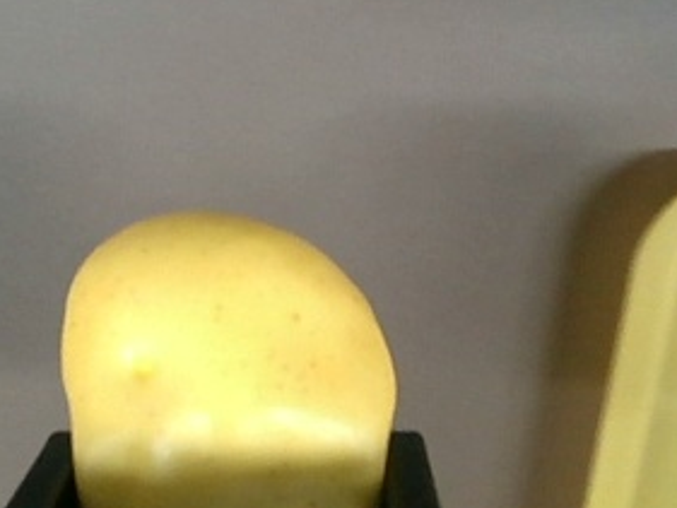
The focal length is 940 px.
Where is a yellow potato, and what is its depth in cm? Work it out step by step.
Position in the image: (230, 376)
Opposite edges: (75, 474), (381, 474)
Apparent span = 381 - 75 = 306 px
Real span ≈ 4.6 cm
Distance = focal length · real span / apparent span = 940 · 4.6 / 306 = 14.1 cm
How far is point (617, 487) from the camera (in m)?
0.316
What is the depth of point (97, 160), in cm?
30.2
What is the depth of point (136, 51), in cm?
29.2
